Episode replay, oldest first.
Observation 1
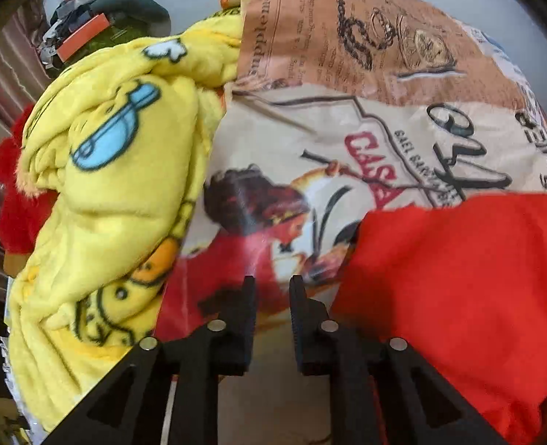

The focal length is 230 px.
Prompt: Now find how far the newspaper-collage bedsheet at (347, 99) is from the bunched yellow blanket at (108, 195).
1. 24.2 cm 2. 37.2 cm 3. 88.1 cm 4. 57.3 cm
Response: 1.

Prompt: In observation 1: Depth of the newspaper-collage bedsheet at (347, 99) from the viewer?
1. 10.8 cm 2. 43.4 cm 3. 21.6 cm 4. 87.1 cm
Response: 3.

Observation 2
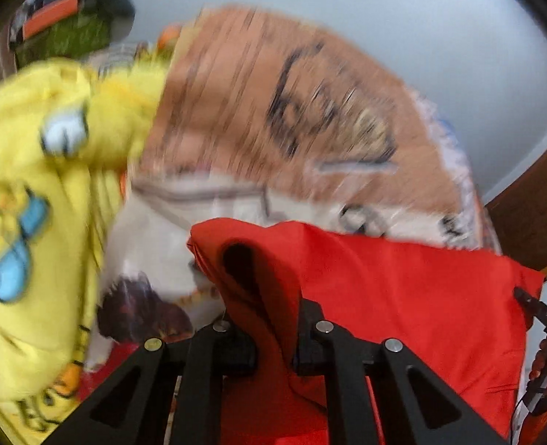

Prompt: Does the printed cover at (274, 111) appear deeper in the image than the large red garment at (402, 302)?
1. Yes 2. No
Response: 1.

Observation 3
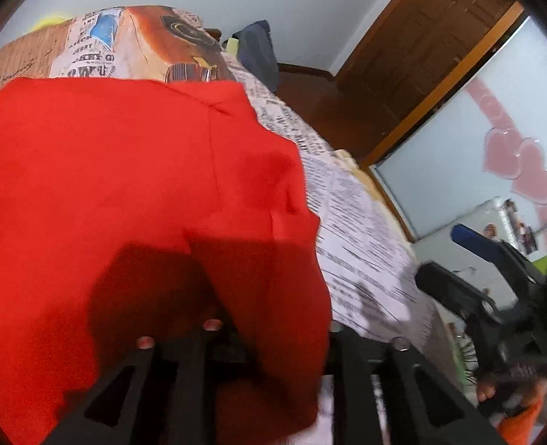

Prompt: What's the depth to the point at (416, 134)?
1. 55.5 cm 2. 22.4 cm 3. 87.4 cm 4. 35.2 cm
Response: 3.

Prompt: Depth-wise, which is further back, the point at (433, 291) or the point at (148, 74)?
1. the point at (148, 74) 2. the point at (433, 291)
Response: 1.

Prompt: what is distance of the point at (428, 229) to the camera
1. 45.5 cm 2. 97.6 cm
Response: 2.

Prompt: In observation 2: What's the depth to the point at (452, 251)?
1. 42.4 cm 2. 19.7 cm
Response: 2.

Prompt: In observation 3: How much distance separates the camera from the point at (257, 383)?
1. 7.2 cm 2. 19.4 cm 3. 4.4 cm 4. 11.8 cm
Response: 1.

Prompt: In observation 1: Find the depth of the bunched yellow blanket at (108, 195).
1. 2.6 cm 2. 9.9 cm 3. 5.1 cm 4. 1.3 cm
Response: 2.

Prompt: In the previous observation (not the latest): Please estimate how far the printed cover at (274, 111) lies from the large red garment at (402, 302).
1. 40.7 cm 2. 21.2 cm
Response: 2.

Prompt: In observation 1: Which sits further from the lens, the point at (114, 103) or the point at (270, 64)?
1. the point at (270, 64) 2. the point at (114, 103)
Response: 1.

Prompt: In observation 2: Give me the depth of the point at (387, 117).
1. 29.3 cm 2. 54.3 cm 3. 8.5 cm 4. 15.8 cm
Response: 1.

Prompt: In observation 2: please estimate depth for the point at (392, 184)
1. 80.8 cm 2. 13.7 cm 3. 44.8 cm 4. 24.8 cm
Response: 4.

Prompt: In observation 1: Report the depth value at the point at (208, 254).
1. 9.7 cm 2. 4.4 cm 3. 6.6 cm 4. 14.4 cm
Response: 4.

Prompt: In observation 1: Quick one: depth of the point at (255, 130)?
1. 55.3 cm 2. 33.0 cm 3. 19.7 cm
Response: 3.

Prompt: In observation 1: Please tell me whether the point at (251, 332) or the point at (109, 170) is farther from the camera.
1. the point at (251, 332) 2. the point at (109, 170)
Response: 2.

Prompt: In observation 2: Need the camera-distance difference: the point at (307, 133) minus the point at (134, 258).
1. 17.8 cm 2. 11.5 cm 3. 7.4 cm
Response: 3.

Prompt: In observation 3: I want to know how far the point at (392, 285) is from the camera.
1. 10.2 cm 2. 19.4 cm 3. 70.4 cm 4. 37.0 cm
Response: 2.

